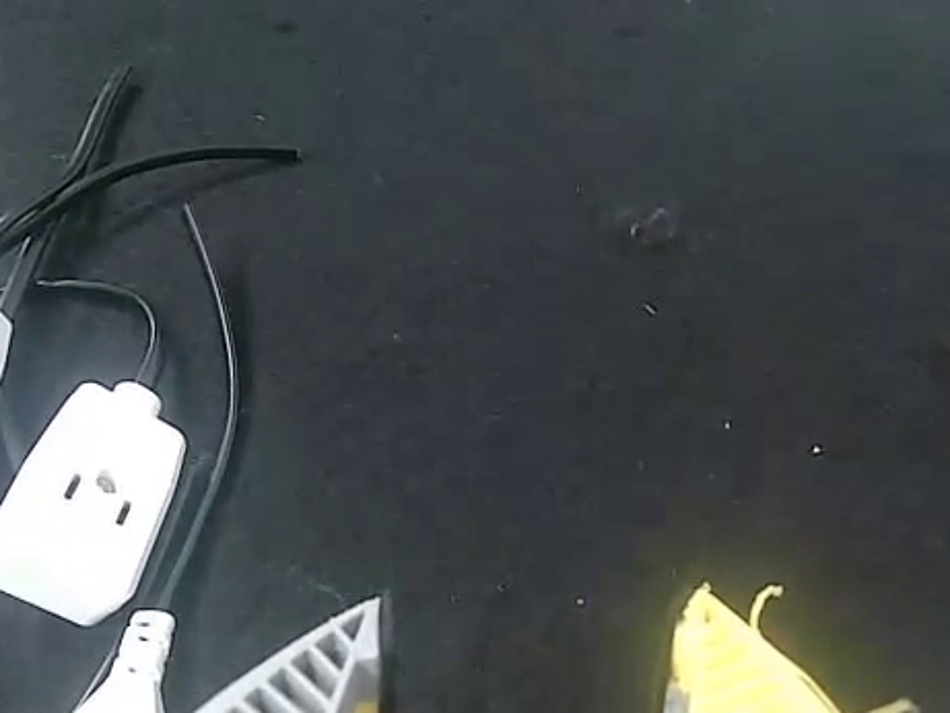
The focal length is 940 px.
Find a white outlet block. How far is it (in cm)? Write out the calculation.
Position in the image: (77, 503)
Opposite edges: (37, 606), (146, 388)
Size in the image = √((146 − 37)² + (606 − 388)²) = 244 px
Real size ≈ 5.7 cm
Distance from the camera = focal length × real size / size in the image = 940 × 5.7 / 244 = 22.0 cm
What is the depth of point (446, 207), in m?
0.307
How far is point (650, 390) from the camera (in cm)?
25.9
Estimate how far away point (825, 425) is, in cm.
25.1
